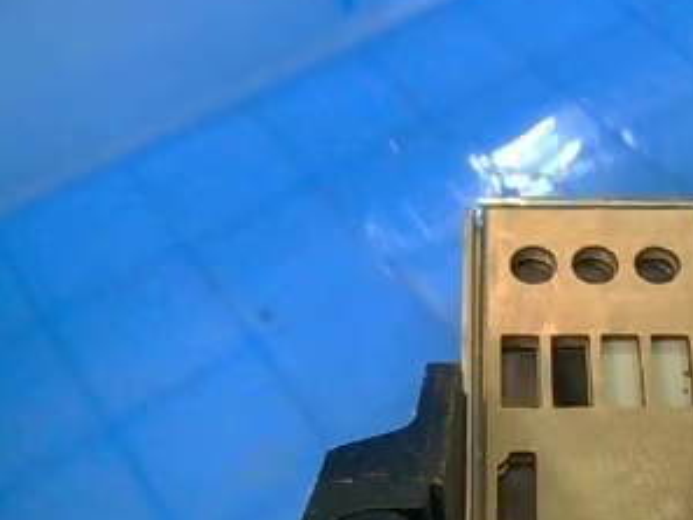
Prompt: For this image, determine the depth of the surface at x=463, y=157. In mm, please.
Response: 241 millimeters.

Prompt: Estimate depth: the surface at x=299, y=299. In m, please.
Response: 0.223 meters.

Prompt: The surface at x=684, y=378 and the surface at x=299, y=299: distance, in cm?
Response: 8.9 centimeters.

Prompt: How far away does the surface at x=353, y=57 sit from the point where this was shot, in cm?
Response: 26.5 centimeters.

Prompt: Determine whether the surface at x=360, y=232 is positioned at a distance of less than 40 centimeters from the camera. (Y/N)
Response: Y.

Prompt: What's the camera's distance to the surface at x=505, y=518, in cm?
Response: 15.7 centimeters.

